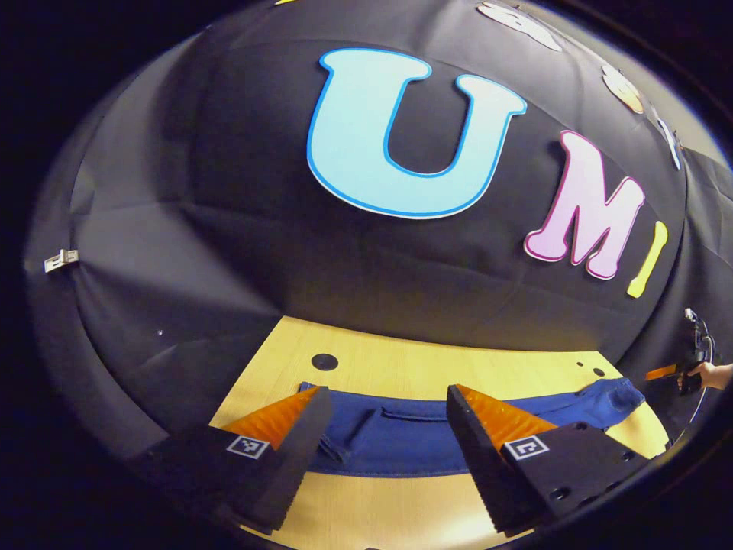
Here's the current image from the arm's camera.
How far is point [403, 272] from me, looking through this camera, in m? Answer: 0.408 m
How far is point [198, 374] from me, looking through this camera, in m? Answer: 0.398 m
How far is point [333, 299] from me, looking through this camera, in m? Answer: 0.469 m
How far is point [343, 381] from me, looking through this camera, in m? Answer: 0.402 m
